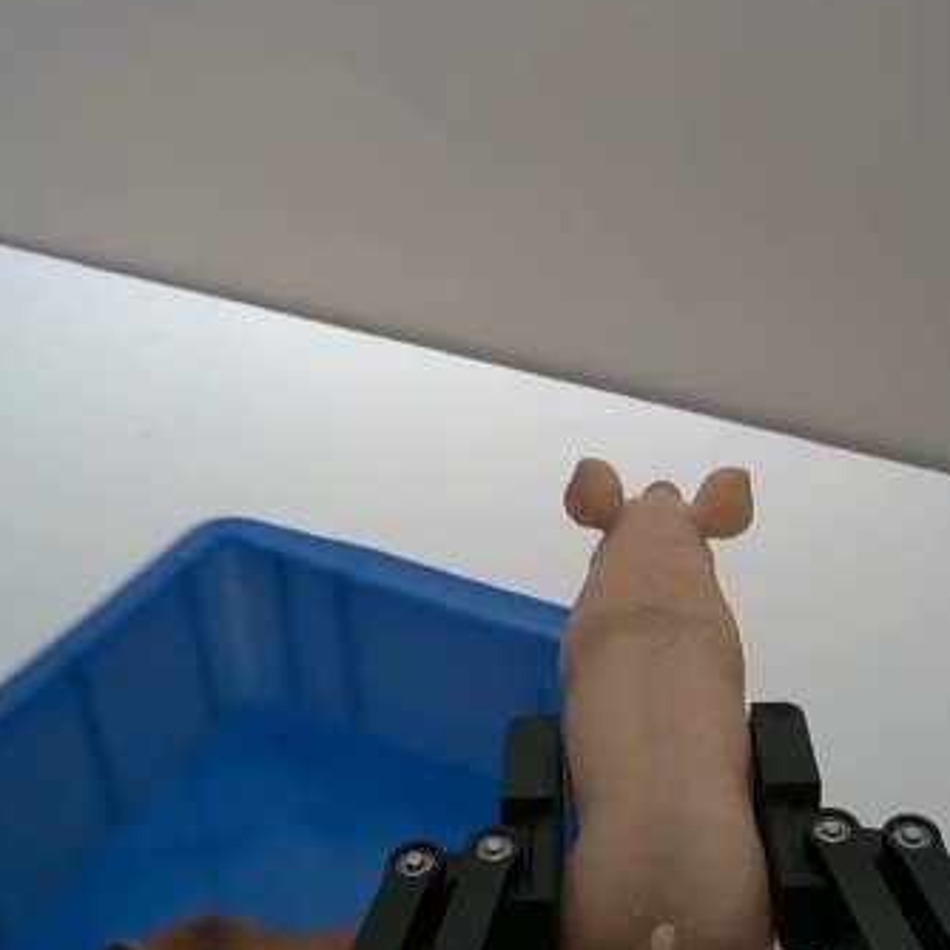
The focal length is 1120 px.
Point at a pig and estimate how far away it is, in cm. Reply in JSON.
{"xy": [664, 903], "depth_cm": 13.5}
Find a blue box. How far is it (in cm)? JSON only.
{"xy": [291, 703], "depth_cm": 37.4}
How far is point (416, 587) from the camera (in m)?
0.335
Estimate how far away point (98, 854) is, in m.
0.323
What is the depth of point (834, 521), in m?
0.494
